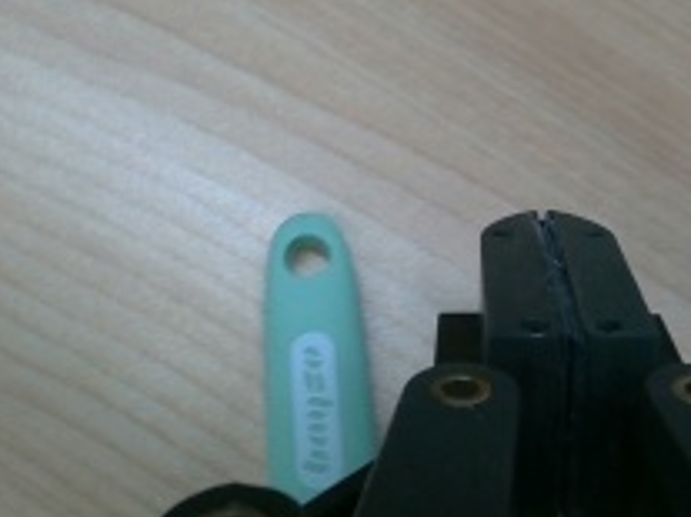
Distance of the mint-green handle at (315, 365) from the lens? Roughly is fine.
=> From where the picture was taken, the mint-green handle at (315, 365) is about 0.13 metres away.
